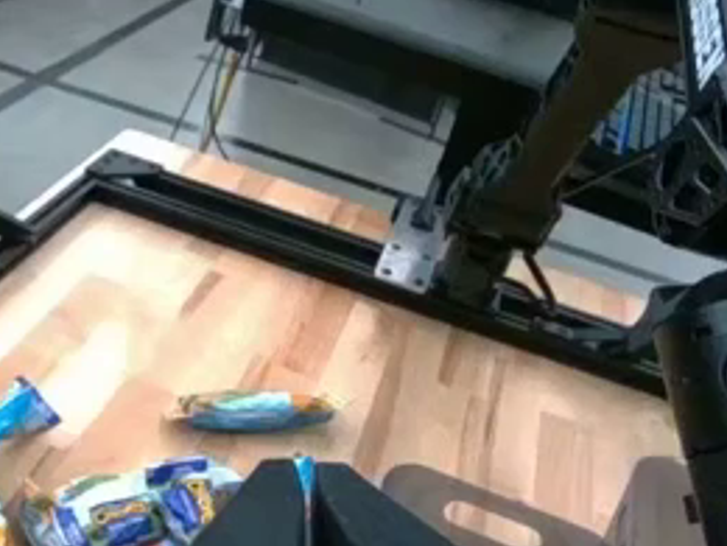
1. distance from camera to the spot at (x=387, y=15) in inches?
44.4 inches.
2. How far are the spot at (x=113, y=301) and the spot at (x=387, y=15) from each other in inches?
25.1 inches.
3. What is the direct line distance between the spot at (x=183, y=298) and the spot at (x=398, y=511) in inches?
22.4 inches.
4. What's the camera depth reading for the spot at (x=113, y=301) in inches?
24.4 inches.
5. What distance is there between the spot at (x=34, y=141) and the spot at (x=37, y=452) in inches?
80.4 inches.
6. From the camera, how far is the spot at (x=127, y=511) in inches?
18.2 inches.
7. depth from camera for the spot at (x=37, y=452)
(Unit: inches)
19.6 inches.
